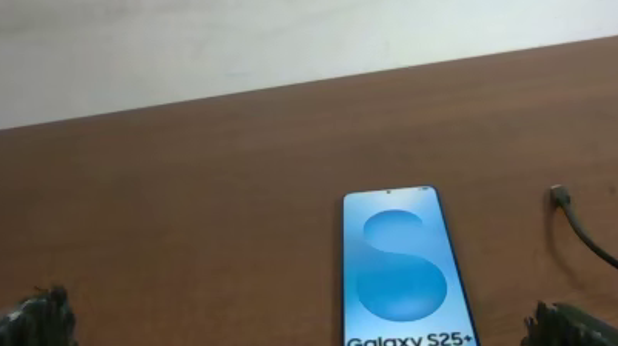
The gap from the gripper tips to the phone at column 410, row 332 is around 21.2 cm.
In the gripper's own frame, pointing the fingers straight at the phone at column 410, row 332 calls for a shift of 5.7 cm right and 14.8 cm down.
